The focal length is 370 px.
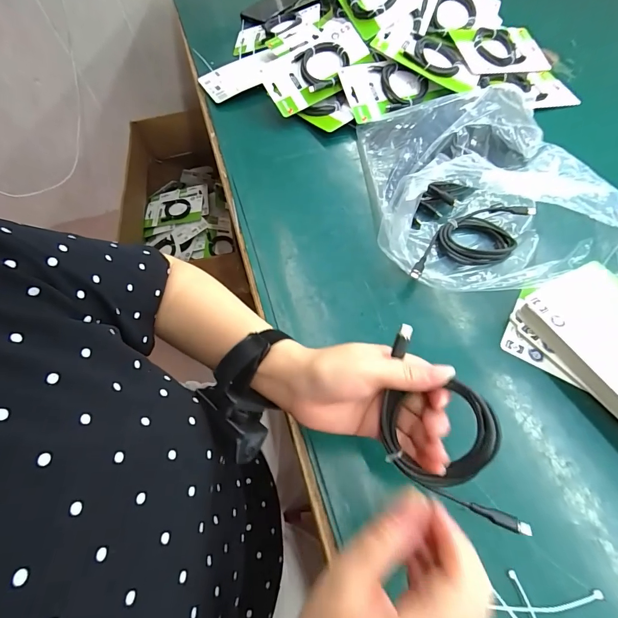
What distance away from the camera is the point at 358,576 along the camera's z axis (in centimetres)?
22.5

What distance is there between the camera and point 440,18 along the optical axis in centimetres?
59.8

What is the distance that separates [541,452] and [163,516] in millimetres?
317

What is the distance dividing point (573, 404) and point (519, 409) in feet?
0.175

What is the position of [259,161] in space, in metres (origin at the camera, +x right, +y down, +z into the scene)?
(-0.077, -0.230, 0.532)

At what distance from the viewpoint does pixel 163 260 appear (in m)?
0.364

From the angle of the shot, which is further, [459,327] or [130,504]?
[459,327]

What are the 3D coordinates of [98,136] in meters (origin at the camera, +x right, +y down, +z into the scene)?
(-0.725, -0.603, 1.168)

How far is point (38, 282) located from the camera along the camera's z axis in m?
0.218

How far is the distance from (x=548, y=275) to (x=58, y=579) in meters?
0.457

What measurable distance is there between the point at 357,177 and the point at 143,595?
0.479m

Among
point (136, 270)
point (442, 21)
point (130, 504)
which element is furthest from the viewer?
point (442, 21)

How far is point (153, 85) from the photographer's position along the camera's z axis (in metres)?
1.032

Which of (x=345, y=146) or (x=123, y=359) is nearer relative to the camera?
(x=123, y=359)

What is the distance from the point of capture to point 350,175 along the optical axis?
0.509 m

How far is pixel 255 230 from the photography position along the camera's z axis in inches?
19.04

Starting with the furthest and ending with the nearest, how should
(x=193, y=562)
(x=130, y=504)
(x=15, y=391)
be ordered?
1. (x=193, y=562)
2. (x=130, y=504)
3. (x=15, y=391)

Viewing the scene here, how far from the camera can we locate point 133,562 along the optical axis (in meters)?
0.218

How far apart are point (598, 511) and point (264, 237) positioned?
42.0 cm

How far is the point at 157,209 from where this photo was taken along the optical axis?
108.8 cm

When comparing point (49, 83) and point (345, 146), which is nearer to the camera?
point (345, 146)

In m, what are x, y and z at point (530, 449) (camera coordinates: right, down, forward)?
(0.197, 0.120, 0.354)

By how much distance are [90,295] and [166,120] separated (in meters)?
1.030
